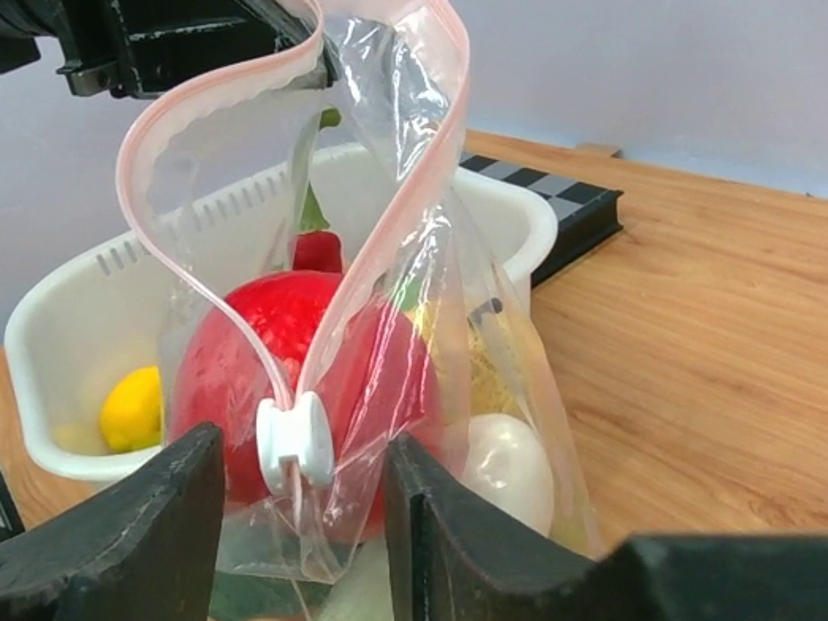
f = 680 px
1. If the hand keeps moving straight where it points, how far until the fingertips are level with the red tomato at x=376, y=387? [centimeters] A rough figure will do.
about 1 centimeter
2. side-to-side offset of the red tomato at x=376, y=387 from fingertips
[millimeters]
right 16 millimeters
